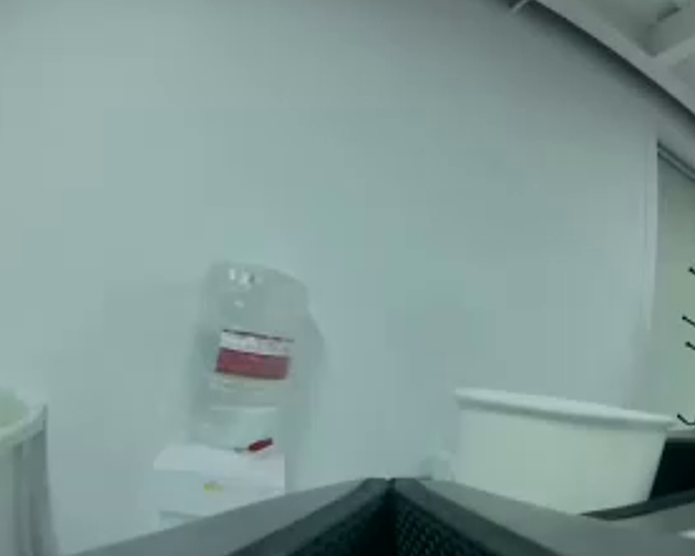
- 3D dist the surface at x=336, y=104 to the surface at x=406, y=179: 0.3 m
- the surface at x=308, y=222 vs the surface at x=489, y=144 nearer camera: The surface at x=308, y=222
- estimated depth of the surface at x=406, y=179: 1.2 m
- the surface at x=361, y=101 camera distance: 1.2 m
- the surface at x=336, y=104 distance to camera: 1.2 m
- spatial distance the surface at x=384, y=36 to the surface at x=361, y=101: 0.3 m
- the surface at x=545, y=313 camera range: 1.3 m
